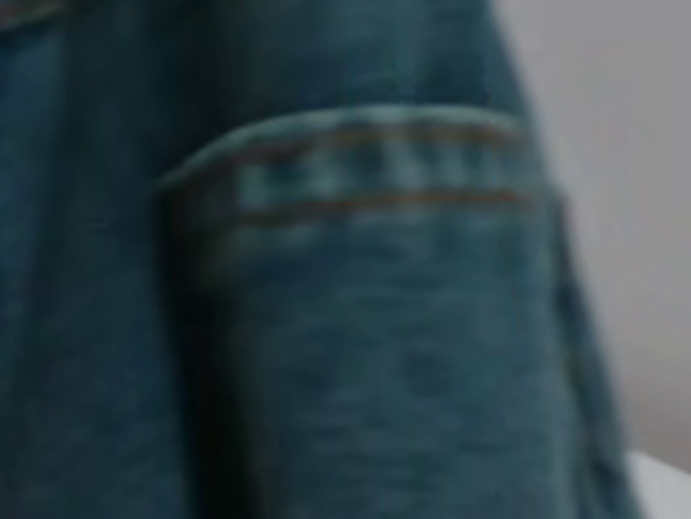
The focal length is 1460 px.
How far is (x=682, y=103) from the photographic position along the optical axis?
42.0 centimetres

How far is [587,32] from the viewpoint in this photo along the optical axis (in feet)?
1.430

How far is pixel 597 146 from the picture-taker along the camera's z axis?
0.443 meters

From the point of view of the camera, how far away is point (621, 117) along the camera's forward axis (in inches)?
17.12

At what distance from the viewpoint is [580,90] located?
442mm

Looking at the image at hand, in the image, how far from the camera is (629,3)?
0.424 meters

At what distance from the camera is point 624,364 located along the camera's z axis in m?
0.455
